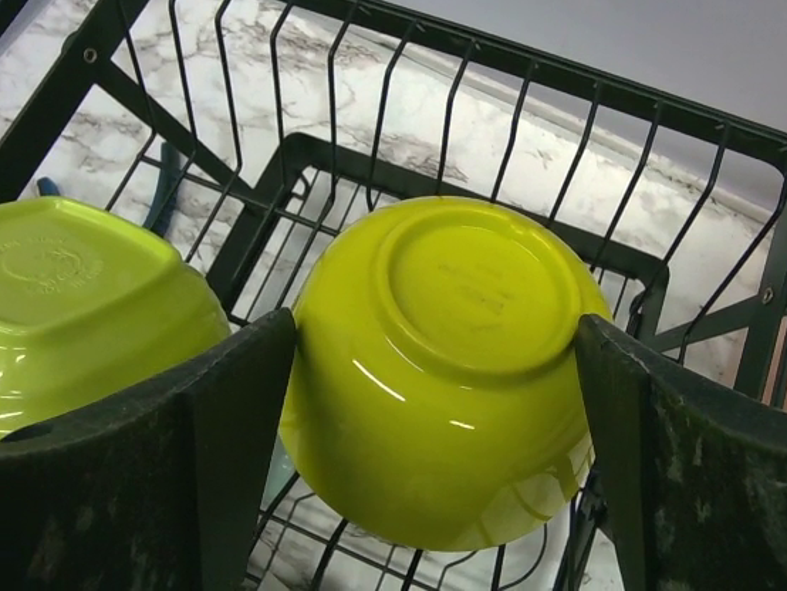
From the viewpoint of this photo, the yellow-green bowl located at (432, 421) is 12.9 centimeters away.
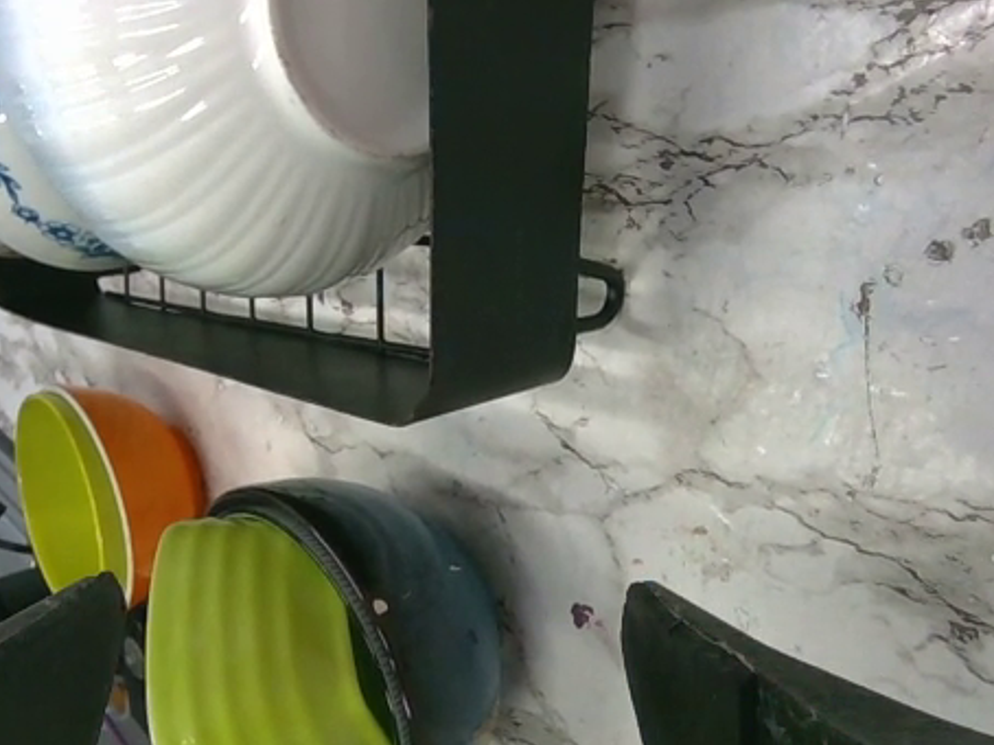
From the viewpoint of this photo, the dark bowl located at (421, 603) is 24.0 centimeters away.
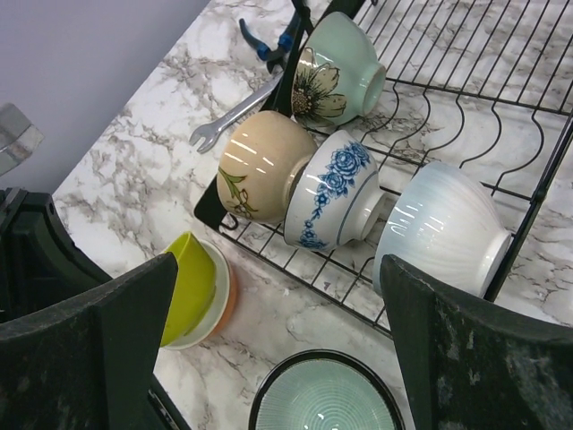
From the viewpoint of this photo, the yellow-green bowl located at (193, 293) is 30.5 centimeters away.
